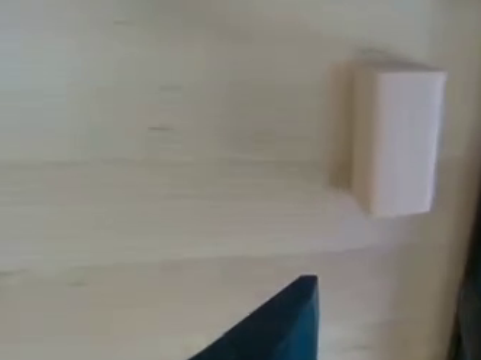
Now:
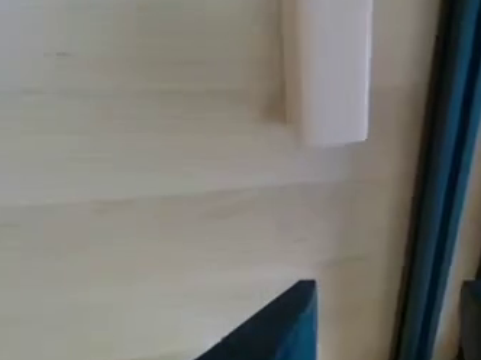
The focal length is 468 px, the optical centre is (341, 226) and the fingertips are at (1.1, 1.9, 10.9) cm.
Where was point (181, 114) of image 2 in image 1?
[256, 182]
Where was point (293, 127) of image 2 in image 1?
[358, 196]
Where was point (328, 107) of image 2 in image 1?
[396, 180]
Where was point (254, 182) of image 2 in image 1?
[316, 246]
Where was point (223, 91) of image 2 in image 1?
[296, 162]
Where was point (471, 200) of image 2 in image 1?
out of view
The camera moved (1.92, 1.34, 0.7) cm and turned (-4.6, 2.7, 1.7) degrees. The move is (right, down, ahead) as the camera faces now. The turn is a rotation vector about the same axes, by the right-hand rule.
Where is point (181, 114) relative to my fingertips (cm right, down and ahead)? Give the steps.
In image 1: (256, 182)
Lens distortion: small
Without the rotation = (256, 182) rotated by (4.6, -2.7, -1.7) degrees = (230, 146)
Shift in x = 230 − 181 = 49 px
Pixels from centre = 230 − 341 = -111 px
Depth = (focal length × move right − pixels from centre × move ahead) / shift = (468 × 1.92 − (-111) × 0.7) / 49 = (898.56 − (-77.7)) / 49 = 976.26 / 49 = 19.9 cm
Right of the camera = (x − centre x) × depth / focal length = (181 − 341) × 19.9 / 468 = -6.8 cm
Down from the camera = (y − centre y) × depth / focal length = (114 − 226) × 19.9 / 468 = -4.8 cm
From the fingertips = (right, down, depth) − fingertips = (-6.8, -4.8, 19.9) − (1.1, 1.9, 10.9) = (-7.9, -6.7, 9.0) cm
Between the fingers? no
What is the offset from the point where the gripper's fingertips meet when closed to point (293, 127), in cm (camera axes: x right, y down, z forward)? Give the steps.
In image 1: (358, 196)
Lens distortion: small
Without the rotation = (358, 196) rotated by (4.6, -2.7, -1.7) degrees = (335, 158)
Shift in x = 335 − 293 = 42 px
Pixels from centre = 335 − 341 = -6 px
Depth = (focal length × move right − pixels from centre × move ahead) / shift = (468 × 1.92 − (-6) × 0.7) / 42 = (898.56 − (-4.2)) / 42 = 902.76 / 42 = 21.5 cm
Right of the camera = (x − centre x) × depth / focal length = (293 − 341) × 21.5 / 468 = -2.2 cm
Down from the camera = (y − centre y) × depth / focal length = (127 − 226) × 21.5 / 468 = -4.5 cm
From the fingertips = (right, down, depth) − fingertips = (-2.2, -4.5, 21.5) − (1.1, 1.9, 10.9) = (-3.3, -6.4, 10.6) cm
Between the fingers? no
